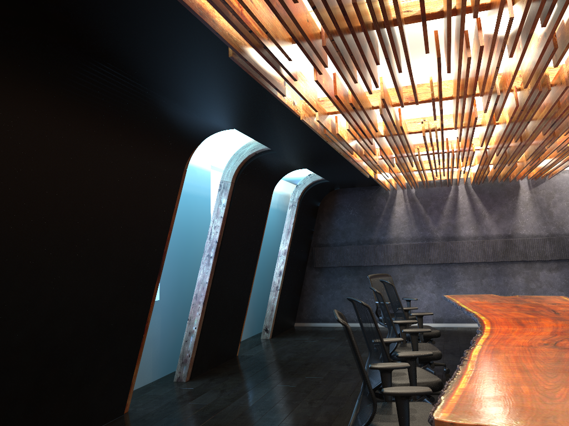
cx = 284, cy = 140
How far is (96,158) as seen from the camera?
4270 mm

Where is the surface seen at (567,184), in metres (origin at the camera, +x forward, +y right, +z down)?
(9.99, 5.81, 0.91)

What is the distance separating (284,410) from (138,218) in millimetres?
2575

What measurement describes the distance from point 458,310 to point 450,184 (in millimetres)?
2646

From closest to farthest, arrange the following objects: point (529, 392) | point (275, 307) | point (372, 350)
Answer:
point (529, 392)
point (372, 350)
point (275, 307)

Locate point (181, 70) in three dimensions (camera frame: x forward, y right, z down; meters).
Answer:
(3.78, -0.80, -0.54)

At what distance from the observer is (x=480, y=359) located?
3572 millimetres

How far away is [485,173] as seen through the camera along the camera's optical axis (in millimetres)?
9216

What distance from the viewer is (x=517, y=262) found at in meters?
9.99

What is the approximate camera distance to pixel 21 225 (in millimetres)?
3628

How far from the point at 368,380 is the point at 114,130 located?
293cm

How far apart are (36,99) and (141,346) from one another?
3.22 meters

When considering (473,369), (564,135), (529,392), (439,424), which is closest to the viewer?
(439,424)

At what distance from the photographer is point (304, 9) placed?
9.75 feet

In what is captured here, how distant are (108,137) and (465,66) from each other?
3057 millimetres

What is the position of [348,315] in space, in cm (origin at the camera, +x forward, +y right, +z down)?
(1081, 141, 391)

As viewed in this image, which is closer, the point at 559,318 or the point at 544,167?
the point at 559,318

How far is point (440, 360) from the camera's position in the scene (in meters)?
7.17

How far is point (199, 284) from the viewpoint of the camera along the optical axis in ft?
22.2

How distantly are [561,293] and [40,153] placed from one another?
32.4 ft

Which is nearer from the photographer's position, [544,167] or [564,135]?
[564,135]

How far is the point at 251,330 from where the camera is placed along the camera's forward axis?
10.0m

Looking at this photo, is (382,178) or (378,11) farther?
(382,178)
